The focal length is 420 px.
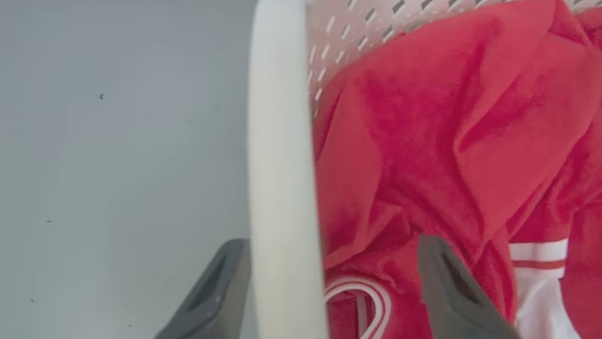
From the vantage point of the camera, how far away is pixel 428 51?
159 millimetres

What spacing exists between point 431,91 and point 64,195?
0.177 meters

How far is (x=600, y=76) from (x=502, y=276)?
0.089m

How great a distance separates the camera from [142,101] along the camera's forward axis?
0.221m

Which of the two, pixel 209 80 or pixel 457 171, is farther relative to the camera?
pixel 209 80

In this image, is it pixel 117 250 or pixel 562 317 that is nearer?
pixel 562 317

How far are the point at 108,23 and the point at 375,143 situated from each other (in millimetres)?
159

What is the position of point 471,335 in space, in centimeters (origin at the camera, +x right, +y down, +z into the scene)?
(3.0, 2.9, 7.0)

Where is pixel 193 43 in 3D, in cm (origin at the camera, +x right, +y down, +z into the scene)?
(-5.7, -6.7, 22.9)

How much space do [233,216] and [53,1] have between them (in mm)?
147

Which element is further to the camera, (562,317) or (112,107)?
(112,107)

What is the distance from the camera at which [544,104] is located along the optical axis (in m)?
0.152

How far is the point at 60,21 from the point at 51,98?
0.138 feet

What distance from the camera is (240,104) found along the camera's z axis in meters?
0.223

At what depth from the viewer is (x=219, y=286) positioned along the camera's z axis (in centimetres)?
8.6

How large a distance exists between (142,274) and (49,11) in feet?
0.475

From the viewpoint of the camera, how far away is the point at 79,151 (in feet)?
0.703

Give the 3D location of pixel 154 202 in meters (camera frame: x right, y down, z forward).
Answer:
(-0.072, 0.016, 0.211)

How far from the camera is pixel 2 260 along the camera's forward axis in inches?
7.94

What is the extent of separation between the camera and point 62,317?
19.8cm

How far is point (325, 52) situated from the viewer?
144 millimetres
